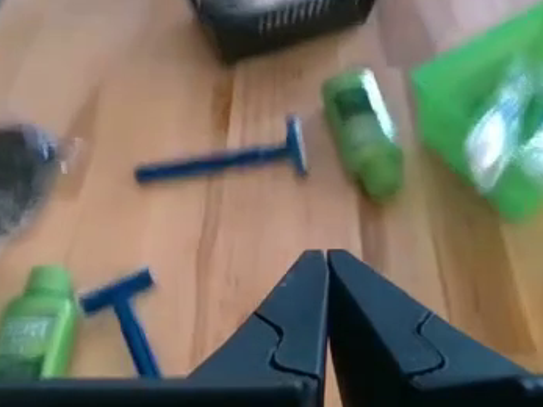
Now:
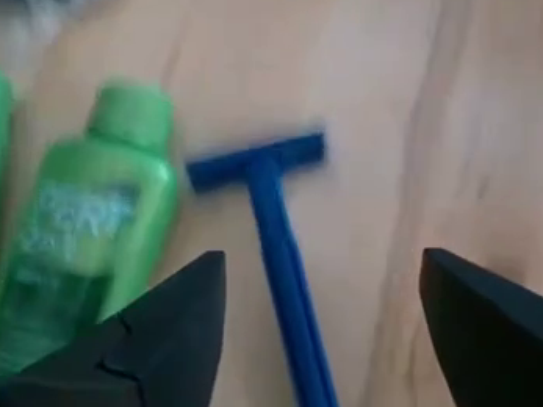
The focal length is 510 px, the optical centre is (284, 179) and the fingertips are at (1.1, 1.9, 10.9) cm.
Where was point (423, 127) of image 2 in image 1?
[203, 259]
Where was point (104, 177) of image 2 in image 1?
[36, 312]
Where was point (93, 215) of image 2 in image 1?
[32, 331]
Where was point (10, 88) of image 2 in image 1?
out of view
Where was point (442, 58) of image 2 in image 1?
[209, 223]
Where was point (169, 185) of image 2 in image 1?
[72, 310]
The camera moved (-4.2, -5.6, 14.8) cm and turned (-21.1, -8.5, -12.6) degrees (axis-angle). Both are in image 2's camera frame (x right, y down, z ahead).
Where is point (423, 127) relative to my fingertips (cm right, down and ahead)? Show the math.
In image 1: (203, 259)
Lens distortion: small
With the camera's turn undone = (203, 259) rotated by (21.1, 8.5, 12.6) degrees = (284, 59)
Parallax in x = 284 − 423 = -139 px
Pixels from centre = 284 − 284 = 0 px
Depth = (focal length × move right − pixels from centre × move ahead) / parallax = (510 × (-4.2) − 0 × 14.8) / (-139) = (-2142 − 0) / (-139) = -2142 / (-139) = 15.4 cm
Right of the camera = (x − centre x) × depth / focal length = (423 − 284) × 15.4 / 510 = 4.2 cm
Down from the camera = (y − centre y) × depth / focal length = (127 − 179) × 15.4 / 510 = -1.6 cm
Offset = (right, down, depth) − fingertips = (4.2, -1.6, 15.4) − (1.1, 1.9, 10.9) = (3.1, -3.5, 4.5) cm
Between the fingers? no
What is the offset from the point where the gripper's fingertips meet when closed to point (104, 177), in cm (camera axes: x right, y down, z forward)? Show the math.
In image 1: (36, 312)
Lens distortion: small
With the camera's turn undone = (36, 312) rotated by (21.1, 8.5, 12.6) degrees = (124, 75)
Parallax in y = 75 − 177 = -102 px
Pixels from centre = 75 − 179 = -104 px
Depth = (focal length × move down − pixels from centre × move ahead) / parallax = (510 × (-5.6) − (-104) × 14.8) / (-102) = (-2856 − (-1539.2)) / (-102) = -1316.8 / (-102) = 12.9 cm
Right of the camera = (x − centre x) × depth / focal length = (104 − 284) × 12.9 / 510 = -4.6 cm
Down from the camera = (y − centre y) × depth / focal length = (177 − 179) × 12.9 / 510 = -0.1 cm
Offset = (right, down, depth) − fingertips = (-4.6, -0.1, 12.9) − (1.1, 1.9, 10.9) = (-5.7, -2.0, 2.0) cm
Between the fingers? no
